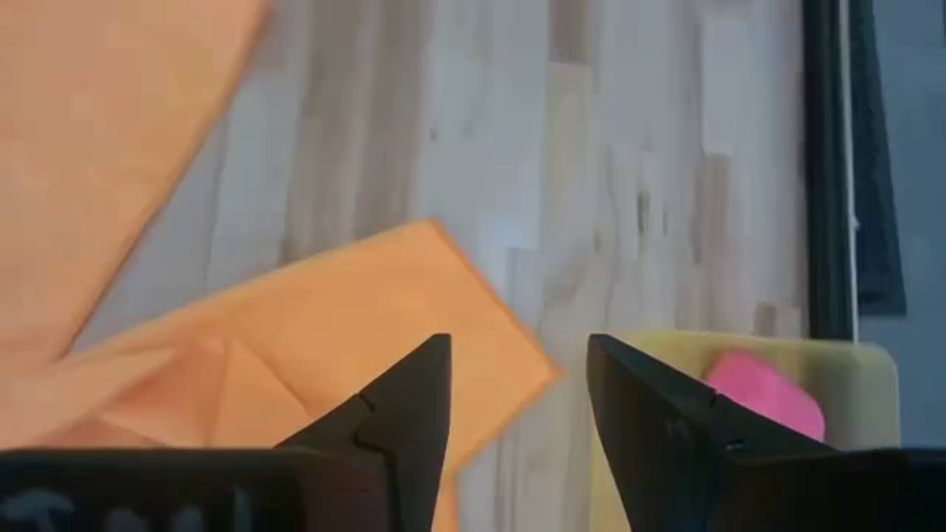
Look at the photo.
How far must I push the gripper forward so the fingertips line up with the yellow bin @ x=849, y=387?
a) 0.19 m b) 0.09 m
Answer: a)
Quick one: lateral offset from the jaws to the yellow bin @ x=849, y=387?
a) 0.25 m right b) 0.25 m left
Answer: a)
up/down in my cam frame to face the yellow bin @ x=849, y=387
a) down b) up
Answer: a)
